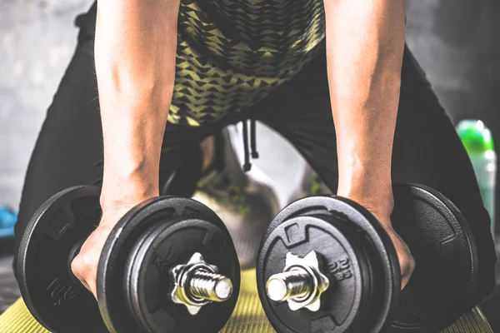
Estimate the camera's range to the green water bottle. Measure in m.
It's 1.77 meters away.
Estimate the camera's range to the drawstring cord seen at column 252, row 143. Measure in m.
It's 1.41 meters away.
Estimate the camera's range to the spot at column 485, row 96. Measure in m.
It's 1.99 meters away.
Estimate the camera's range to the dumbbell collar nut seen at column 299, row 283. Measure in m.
It's 0.89 meters away.
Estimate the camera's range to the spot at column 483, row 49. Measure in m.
It's 1.98 meters away.
